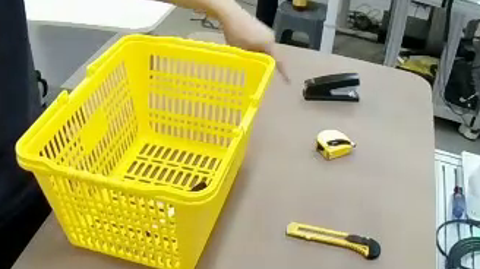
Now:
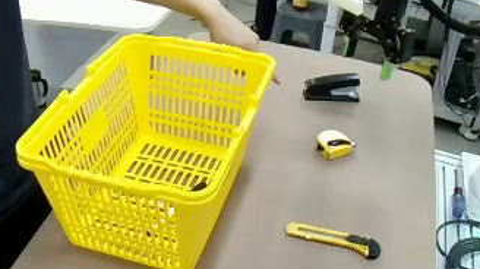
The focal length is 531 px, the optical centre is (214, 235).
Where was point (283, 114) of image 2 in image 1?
[282, 114]
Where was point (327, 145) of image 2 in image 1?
[326, 145]
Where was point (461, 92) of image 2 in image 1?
[461, 92]
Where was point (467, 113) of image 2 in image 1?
[467, 112]
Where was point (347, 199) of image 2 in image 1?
[347, 199]
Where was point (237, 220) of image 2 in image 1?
[237, 220]
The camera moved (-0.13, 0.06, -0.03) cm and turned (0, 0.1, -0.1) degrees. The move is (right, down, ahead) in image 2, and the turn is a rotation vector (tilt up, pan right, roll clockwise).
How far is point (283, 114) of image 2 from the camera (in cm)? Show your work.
Same point in image 1: (282, 114)
Lens distortion: small
Without the rotation = (282, 114) rotated by (0, -0.1, 0.1) degrees = (281, 114)
Shift in x = 281 - 283 = -2 px, too small to triangulate
Depth: about 100.7 cm
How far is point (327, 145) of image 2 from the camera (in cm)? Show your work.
Same point in image 1: (326, 145)
Lens distortion: small
Without the rotation = (326, 145) rotated by (0, -0.1, 0.1) degrees = (325, 145)
Shift in x = 325 - 327 = -2 px, too small to triangulate
Depth: about 91.1 cm
